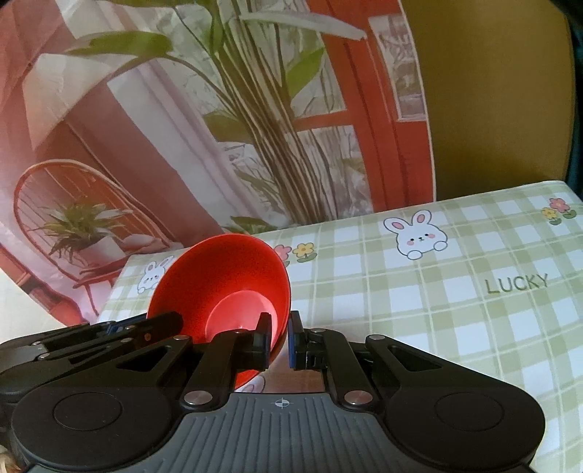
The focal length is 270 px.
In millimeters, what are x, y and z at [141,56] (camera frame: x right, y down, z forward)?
(-183, -262, 258)

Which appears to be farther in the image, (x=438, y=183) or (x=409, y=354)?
(x=438, y=183)

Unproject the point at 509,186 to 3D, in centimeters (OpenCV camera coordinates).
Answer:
(41.4, -12.3, 35.1)

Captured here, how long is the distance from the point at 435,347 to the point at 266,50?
0.39 meters

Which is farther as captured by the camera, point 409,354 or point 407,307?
point 407,307

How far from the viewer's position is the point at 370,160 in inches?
14.56

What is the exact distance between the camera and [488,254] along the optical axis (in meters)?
0.27

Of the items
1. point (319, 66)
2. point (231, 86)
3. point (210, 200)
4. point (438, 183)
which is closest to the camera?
point (319, 66)

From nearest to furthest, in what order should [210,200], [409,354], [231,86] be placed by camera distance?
[409,354] < [231,86] < [210,200]

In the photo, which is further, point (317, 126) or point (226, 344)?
point (317, 126)

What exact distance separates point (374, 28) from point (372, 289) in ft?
1.06

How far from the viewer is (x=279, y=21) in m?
0.23

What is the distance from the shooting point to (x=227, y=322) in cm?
20.2

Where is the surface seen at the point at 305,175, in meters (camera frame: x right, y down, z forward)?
(0.041, -0.125, 0.419)

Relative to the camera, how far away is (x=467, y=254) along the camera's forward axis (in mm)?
286

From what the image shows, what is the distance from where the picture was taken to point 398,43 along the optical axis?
235 millimetres

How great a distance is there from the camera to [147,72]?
27.7 cm

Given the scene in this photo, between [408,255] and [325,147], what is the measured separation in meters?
0.19

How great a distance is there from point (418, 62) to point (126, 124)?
0.42 metres

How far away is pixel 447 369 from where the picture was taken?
2.38 inches

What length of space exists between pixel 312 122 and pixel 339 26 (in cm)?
14.3

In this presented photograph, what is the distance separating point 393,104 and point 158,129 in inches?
13.27

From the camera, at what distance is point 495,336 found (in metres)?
0.21
